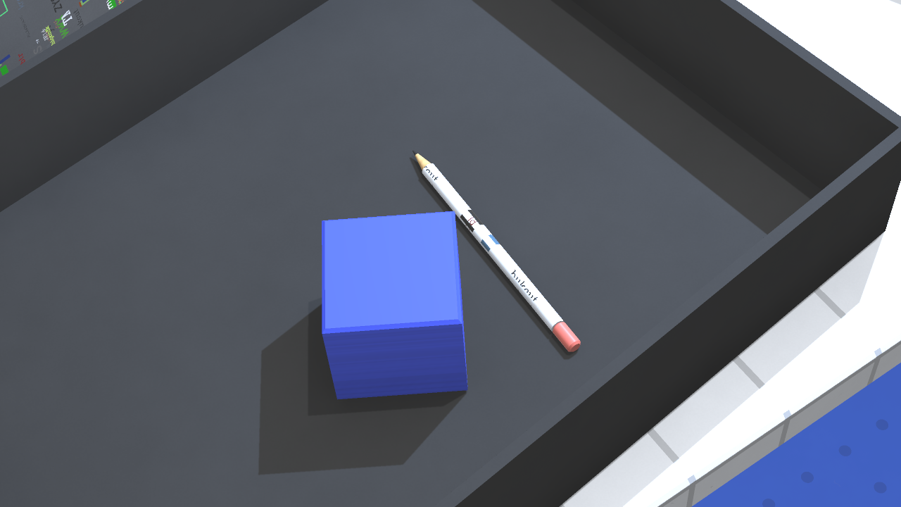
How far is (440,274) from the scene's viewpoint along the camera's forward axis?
638 millimetres

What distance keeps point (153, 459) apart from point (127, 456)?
0.037 feet

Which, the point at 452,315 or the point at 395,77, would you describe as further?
the point at 395,77

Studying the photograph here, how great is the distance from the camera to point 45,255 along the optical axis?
28.56 inches

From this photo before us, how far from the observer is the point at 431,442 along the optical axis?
0.657m

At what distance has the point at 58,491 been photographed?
0.654 m

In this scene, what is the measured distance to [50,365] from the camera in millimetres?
690

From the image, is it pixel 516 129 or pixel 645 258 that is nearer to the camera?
pixel 645 258

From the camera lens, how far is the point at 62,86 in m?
0.717

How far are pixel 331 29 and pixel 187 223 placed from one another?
0.138 metres

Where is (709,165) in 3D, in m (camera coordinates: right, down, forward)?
(0.125, -0.042, 0.735)

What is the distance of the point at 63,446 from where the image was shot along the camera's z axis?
66.6 cm

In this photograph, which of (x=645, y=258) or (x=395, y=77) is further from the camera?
(x=395, y=77)

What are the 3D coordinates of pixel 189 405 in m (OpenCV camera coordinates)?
(-0.115, 0.067, 0.674)

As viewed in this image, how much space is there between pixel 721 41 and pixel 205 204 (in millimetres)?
258

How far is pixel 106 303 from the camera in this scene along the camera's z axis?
708 mm

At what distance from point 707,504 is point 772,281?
3.199ft
